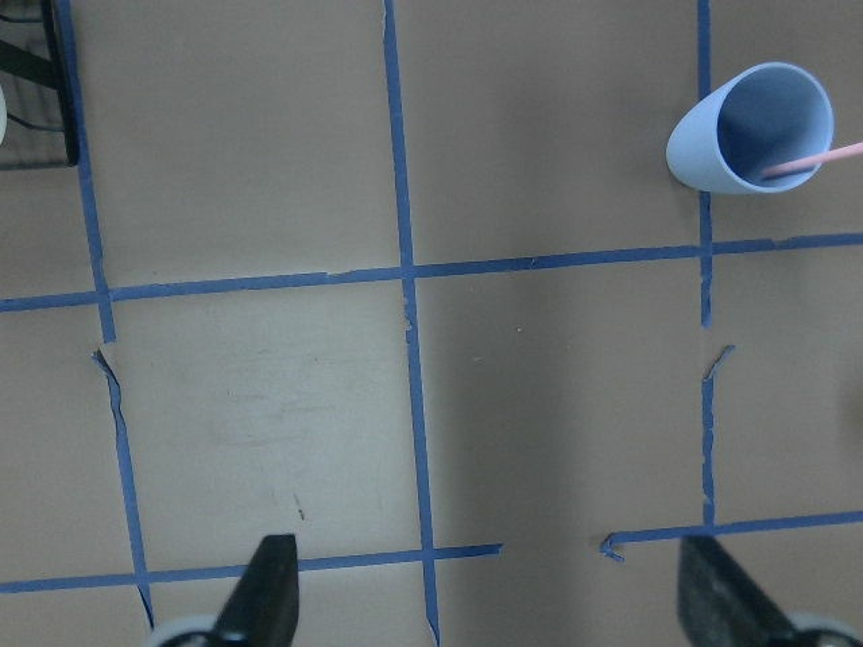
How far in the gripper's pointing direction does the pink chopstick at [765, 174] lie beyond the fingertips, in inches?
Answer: About 11.4 in.
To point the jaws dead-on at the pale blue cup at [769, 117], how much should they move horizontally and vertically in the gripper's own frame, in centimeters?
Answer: Right: 22.5 cm / up: 17.5 cm.
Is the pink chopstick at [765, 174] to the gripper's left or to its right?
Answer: Right.
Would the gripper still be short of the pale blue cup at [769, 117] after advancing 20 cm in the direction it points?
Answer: Yes.
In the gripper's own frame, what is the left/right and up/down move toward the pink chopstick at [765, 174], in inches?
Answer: Right: 8.6 in / up: 5.3 in.
